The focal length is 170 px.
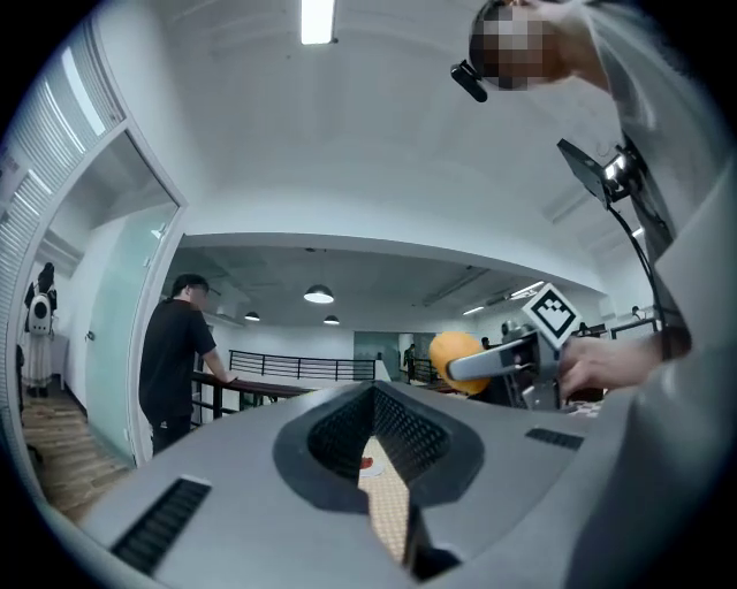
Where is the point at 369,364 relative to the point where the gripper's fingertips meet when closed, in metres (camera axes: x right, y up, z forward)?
(0.049, -2.719, 6.495)

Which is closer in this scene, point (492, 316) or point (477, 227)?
point (477, 227)

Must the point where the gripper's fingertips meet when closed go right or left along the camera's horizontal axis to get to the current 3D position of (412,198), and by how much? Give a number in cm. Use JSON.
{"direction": "right", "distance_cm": 47.0}

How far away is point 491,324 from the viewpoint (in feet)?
20.859

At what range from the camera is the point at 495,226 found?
1773 millimetres

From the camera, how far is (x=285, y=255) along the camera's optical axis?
4004mm

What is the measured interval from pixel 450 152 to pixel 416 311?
579.6 centimetres

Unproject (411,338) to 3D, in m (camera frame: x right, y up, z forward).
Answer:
(1.874, -1.889, 7.129)

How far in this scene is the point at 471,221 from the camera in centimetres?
170.7

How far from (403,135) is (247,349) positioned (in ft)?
26.588

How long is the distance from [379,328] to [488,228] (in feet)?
17.687

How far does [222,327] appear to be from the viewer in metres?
5.768

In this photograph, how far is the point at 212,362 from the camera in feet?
2.761

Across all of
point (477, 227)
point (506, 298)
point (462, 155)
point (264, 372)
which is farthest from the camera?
point (264, 372)

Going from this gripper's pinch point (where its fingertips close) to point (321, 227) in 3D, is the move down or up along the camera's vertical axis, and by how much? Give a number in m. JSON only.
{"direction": "up", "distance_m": 0.627}

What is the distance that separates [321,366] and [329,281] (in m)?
3.446

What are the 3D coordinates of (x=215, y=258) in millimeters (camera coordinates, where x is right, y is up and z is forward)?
(-4137, 995, 3791)

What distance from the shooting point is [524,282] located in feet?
16.003

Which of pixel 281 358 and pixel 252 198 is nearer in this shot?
pixel 252 198

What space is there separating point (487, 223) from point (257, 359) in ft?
26.847

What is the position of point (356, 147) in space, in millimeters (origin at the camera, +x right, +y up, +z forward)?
(-143, 1872, 1813)

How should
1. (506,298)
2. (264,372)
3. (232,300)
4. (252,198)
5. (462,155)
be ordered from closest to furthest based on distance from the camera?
(252,198)
(462,155)
(232,300)
(506,298)
(264,372)

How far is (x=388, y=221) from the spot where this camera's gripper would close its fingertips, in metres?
1.586

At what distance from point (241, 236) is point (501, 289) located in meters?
7.263

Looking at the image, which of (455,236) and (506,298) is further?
(506,298)

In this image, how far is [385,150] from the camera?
1.874 metres

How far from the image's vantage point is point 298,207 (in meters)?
1.434
